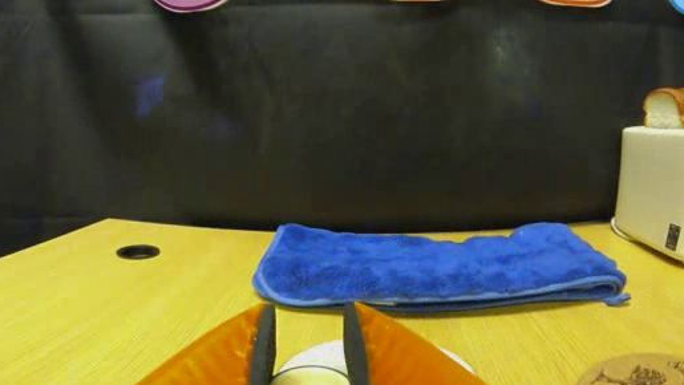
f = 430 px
Question: What's the depth to the folded blue towel at (x=438, y=267), in centimeters?
Answer: 35.1 cm

Question: Do you think pixel (x=83, y=380) or pixel (x=593, y=98) is closer to the camera?
Answer: pixel (x=83, y=380)

Question: Distance of pixel (x=60, y=167) from the lens, in centimeters?
Answer: 55.9 cm

Question: Compare the depth of pixel (x=574, y=360) and pixel (x=187, y=125). Which is farther?
Answer: pixel (x=187, y=125)

Question: How distant is pixel (x=233, y=270) from the folded blue towel at (x=438, y=267), in centimeters?
Answer: 22.4 cm

Question: How far is pixel (x=8, y=3) from where the picture was taken, in centimeters?
Answer: 45.1 cm

Question: Work out how far pixel (x=233, y=270) is from the camera's viewpoint. (in centimeters)
Answer: 45.0 cm

